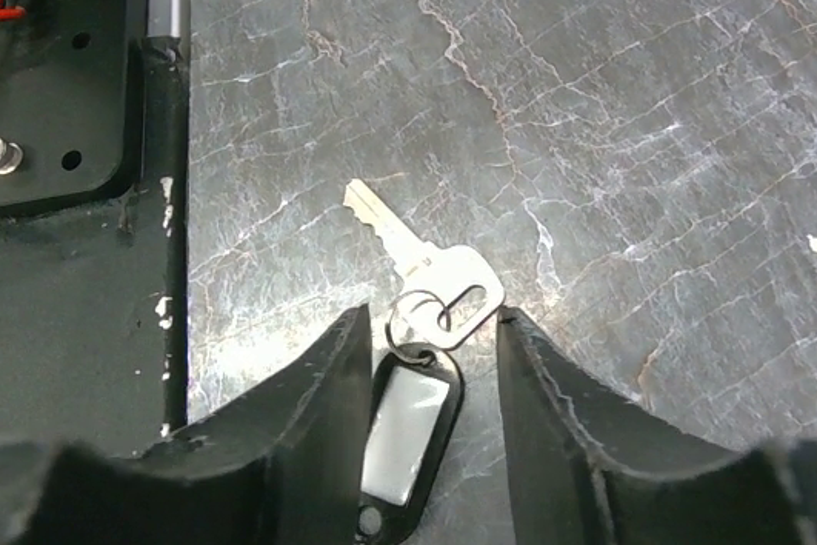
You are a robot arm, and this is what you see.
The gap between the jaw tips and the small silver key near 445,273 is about 0.022 m.
